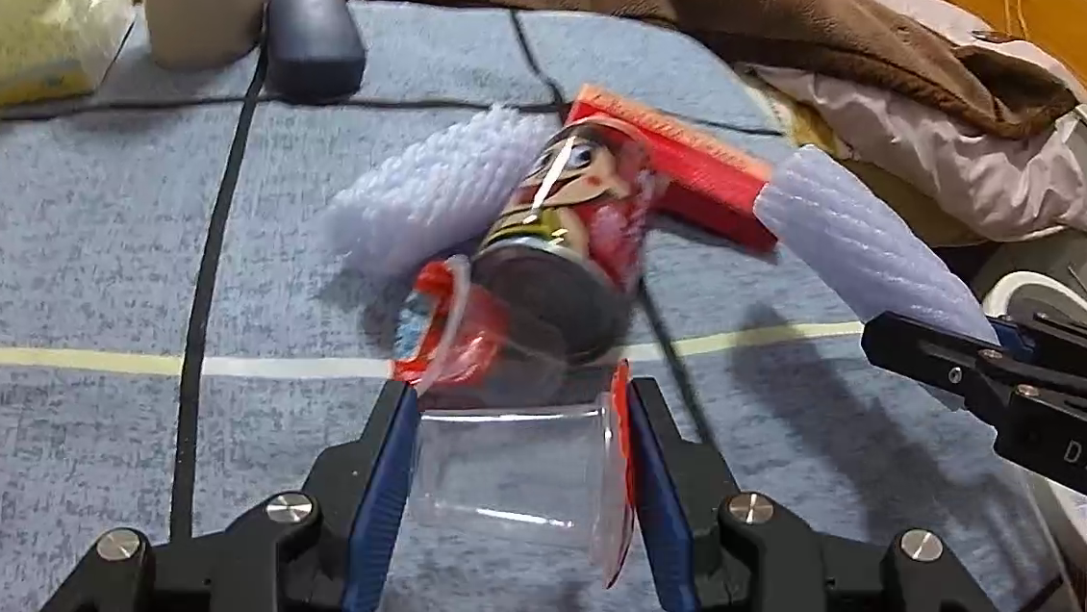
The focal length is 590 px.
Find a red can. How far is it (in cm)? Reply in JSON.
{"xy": [560, 255], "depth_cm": 16.4}
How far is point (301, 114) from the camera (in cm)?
26.7
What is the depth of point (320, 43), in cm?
28.1
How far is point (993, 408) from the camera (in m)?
0.118
